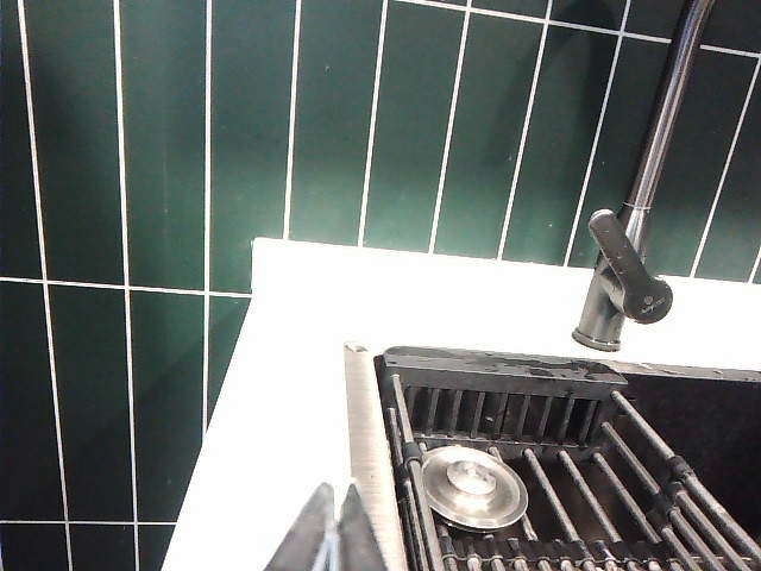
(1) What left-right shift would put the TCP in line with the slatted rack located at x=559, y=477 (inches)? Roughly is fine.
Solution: 6 in right
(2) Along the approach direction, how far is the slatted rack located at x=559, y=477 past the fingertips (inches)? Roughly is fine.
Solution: 10 in
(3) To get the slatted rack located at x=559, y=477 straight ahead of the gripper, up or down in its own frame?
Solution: down
